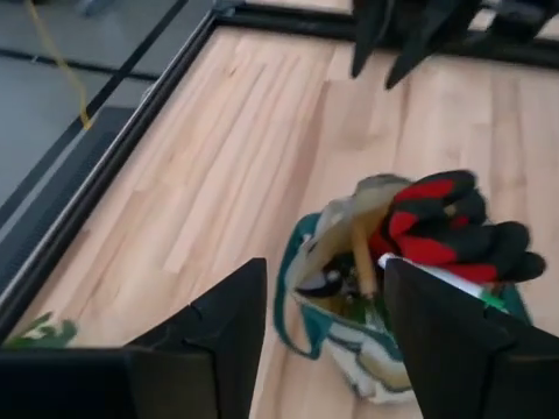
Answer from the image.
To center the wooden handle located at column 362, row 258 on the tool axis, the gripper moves 54 mm right and 108 mm down.
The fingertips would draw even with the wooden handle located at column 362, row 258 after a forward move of 227 mm.
